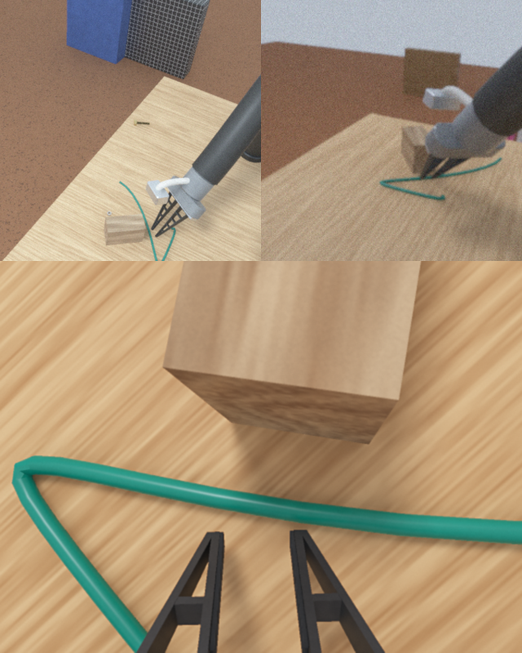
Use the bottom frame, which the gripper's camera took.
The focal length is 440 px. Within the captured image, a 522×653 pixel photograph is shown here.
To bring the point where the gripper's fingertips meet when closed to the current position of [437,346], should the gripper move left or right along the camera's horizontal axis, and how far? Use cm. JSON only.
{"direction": "right", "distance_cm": 5.1}

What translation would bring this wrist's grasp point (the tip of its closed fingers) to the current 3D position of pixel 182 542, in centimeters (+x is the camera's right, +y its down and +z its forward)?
(-2.2, 0.4, 1.1)

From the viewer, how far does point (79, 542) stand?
0.440 ft

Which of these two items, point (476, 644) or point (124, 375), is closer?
point (476, 644)

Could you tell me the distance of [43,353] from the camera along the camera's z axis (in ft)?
0.469

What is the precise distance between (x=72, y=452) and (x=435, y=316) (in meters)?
0.116

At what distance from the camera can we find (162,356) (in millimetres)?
136

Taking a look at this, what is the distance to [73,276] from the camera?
0.473 feet

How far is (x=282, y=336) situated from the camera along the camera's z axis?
0.074 metres

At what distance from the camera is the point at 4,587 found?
0.137 m

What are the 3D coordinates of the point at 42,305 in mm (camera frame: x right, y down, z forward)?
(-72, -50, 145)

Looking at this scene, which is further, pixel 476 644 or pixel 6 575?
pixel 6 575

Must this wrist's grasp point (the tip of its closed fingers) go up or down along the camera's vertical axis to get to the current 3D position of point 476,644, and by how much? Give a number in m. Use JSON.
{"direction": "down", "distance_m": 0.027}

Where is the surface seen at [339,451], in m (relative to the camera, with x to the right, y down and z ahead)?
(0.022, -0.002, 0.125)

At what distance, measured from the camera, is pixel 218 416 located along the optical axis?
131 mm

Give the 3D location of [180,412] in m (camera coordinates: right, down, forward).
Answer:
(-0.025, -0.014, 0.134)

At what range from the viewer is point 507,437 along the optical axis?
118mm

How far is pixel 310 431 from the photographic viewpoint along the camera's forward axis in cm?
12.1

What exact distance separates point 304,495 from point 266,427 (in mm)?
22

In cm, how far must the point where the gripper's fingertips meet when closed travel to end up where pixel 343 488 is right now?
2.8

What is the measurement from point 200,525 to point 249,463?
23mm

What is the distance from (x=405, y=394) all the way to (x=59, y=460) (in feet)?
0.340

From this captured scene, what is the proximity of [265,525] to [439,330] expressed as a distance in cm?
7.4
